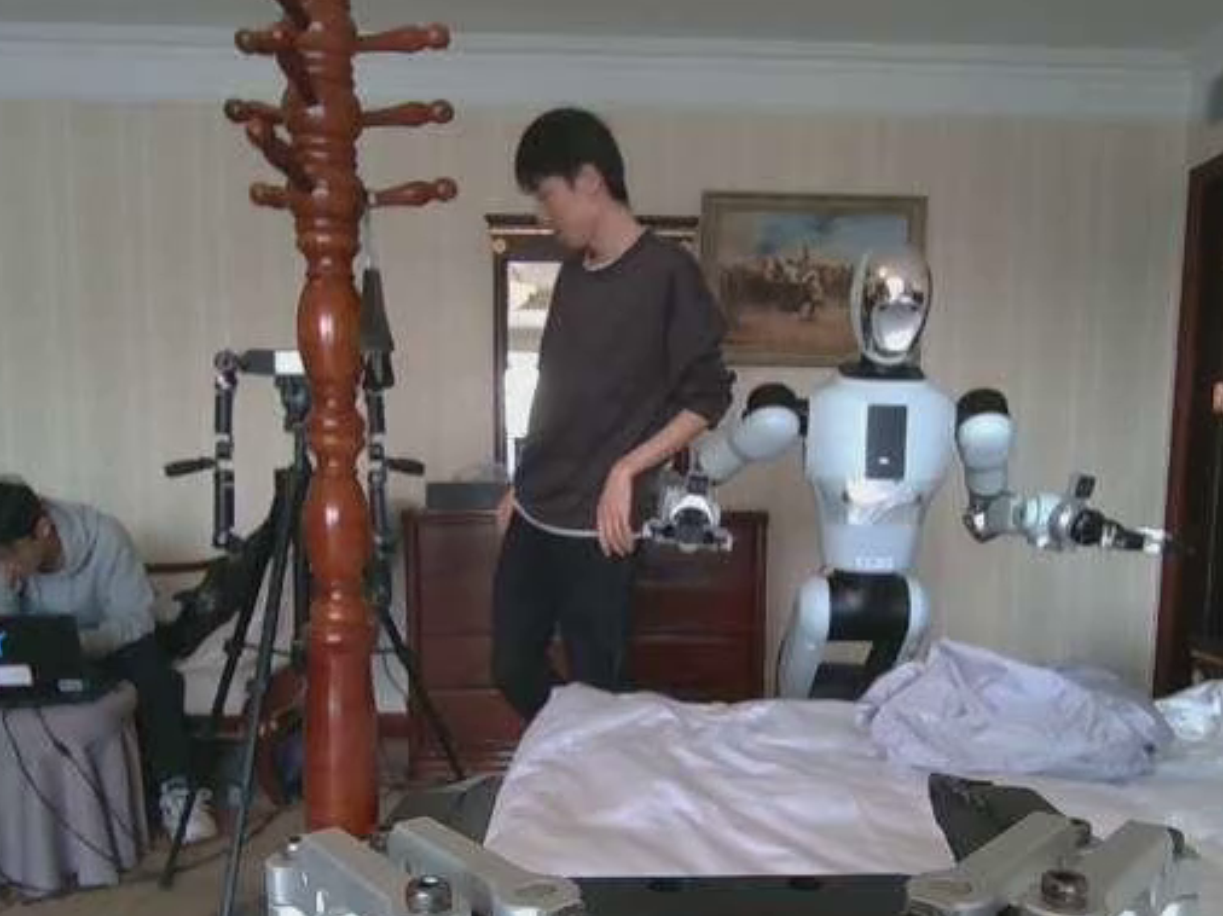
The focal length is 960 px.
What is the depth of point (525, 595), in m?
2.160
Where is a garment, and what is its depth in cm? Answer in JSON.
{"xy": [554, 581], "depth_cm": 214.5}
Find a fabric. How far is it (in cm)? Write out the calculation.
Pixel: (629, 358)
Opposite edges: (539, 367), (729, 404)
Apparent span = √((729 - 539)² + (404 - 367)²) = 194 px
True span ≈ 41.8 cm
Depth = focal length × true span / apparent span = 960 × 41.8 / 194 = 206.8 cm
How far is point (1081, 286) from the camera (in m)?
3.481
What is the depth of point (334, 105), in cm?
110.1
